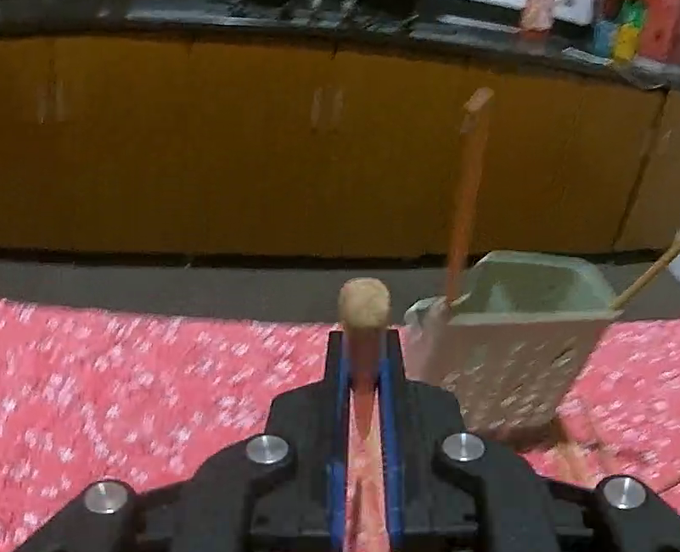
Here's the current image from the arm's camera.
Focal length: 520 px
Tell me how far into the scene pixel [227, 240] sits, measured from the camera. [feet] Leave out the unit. 5.2
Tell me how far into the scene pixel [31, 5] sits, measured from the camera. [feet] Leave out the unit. 4.2
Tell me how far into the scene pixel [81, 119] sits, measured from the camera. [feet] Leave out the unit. 4.1
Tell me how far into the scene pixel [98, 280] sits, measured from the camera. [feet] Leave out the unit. 4.9
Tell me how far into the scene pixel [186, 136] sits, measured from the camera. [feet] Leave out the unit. 4.4
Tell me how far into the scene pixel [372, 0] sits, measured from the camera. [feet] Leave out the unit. 4.8
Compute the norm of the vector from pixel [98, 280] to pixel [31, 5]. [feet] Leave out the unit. 3.0
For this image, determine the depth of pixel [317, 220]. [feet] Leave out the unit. 5.2
